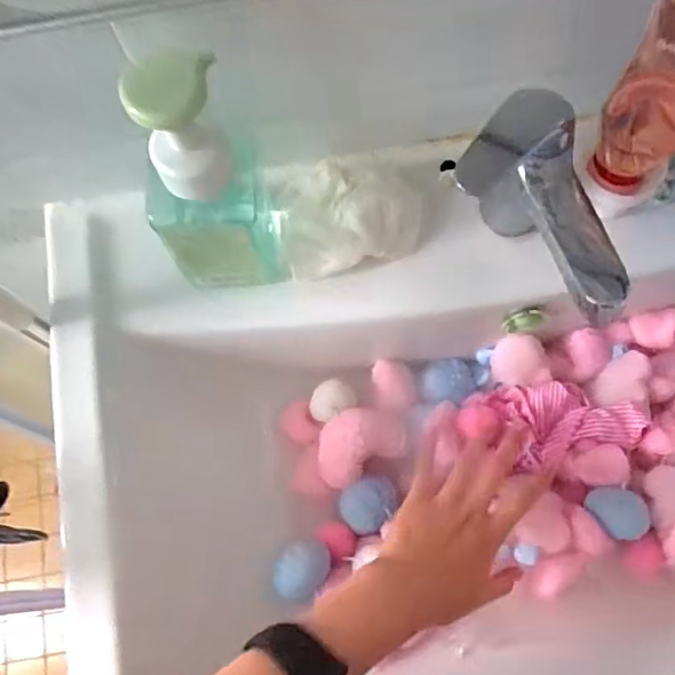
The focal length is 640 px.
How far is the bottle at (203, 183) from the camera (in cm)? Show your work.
Opposite edges: (156, 51), (243, 285)
Actual size ≈ 16.0 cm
Size in the image = √((243 − 156)² + (285 − 51)²) = 250 px
Depth = focal length × actual size ÷ size in the image = 640 × 16.0 ÷ 250 = 41.0 cm
